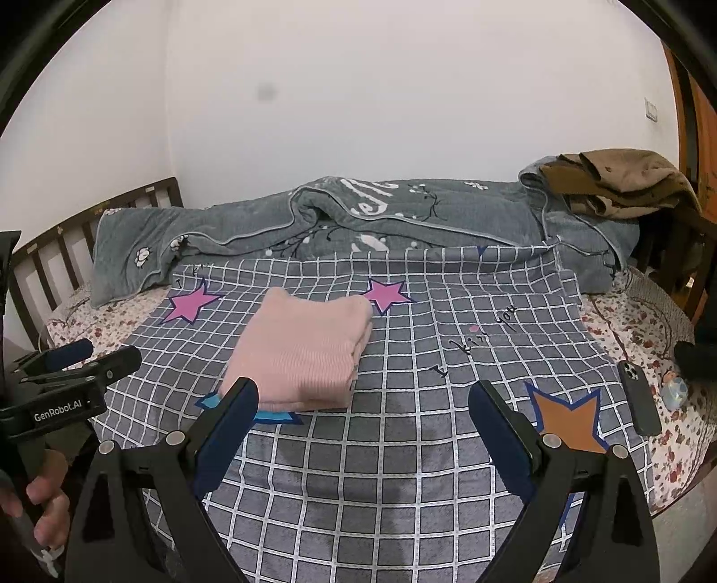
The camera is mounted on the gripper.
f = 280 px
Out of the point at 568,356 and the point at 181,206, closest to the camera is the point at 568,356.
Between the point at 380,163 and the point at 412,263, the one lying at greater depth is the point at 380,163.
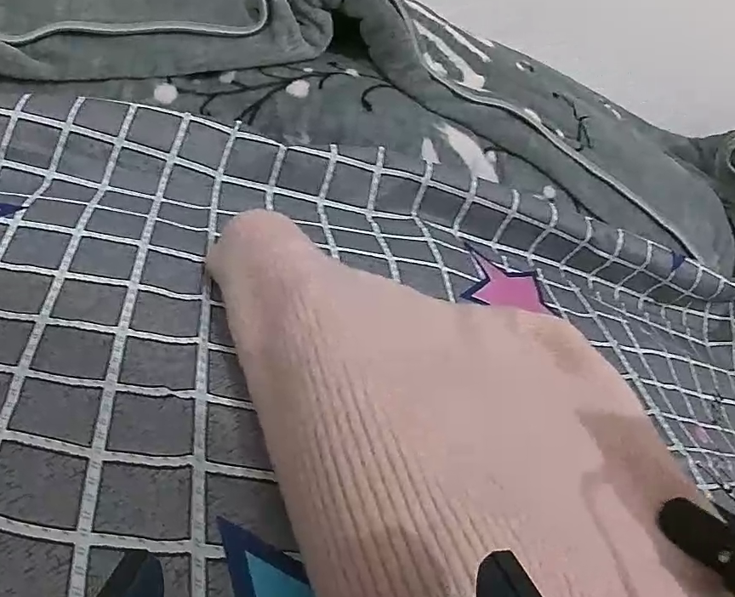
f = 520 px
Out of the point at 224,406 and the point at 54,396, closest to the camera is the point at 54,396.
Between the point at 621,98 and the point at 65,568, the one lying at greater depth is the point at 621,98.
